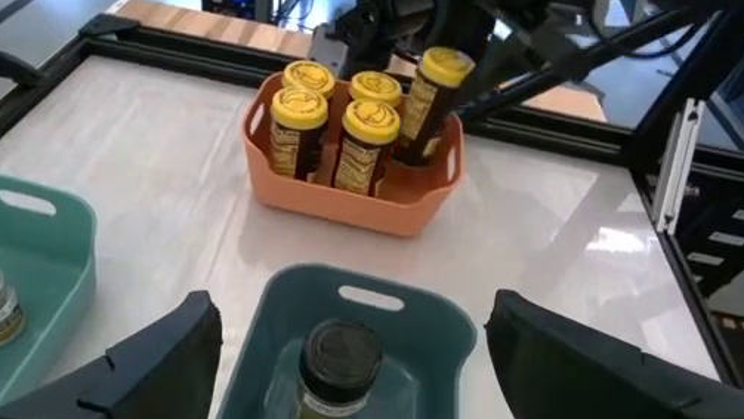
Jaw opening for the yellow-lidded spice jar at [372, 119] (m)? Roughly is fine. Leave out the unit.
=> 0.04
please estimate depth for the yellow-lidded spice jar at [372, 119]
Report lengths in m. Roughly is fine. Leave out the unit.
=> 0.41
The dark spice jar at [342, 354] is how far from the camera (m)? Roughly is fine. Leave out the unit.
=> 0.26
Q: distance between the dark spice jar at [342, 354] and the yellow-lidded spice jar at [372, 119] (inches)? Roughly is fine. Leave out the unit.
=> 9
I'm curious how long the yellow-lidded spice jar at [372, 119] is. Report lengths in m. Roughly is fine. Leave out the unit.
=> 0.08
